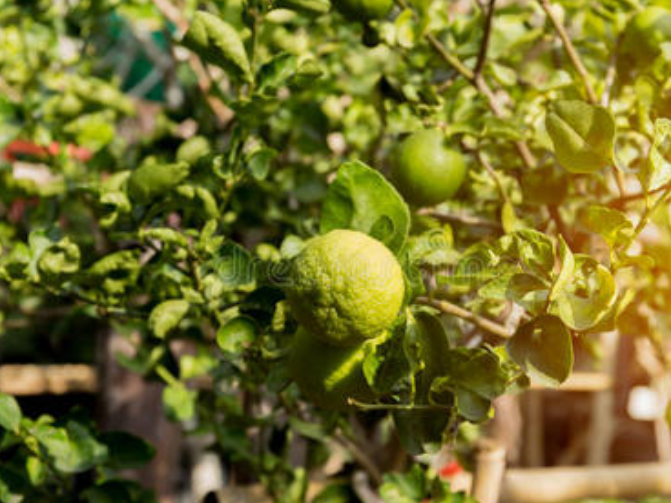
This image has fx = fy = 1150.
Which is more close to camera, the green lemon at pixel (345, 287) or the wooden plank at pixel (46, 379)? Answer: Between the wooden plank at pixel (46, 379) and the green lemon at pixel (345, 287), the nearer to the camera turns out to be the green lemon.
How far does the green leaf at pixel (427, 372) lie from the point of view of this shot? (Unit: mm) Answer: The green leaf at pixel (427, 372) lies at roughly 601 mm from the camera.
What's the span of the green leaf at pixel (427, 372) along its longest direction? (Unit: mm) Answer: Judging from the image, the green leaf at pixel (427, 372) is about 74 mm long.
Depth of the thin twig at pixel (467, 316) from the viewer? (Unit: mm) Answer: In this image, the depth of the thin twig at pixel (467, 316) is roughly 636 mm.
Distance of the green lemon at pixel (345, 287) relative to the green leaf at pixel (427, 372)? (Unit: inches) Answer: As the crow flies, the green leaf at pixel (427, 372) to the green lemon at pixel (345, 287) is 2.9 in.
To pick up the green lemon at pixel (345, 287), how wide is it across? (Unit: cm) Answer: The estimated width of the green lemon at pixel (345, 287) is 5.6 cm.
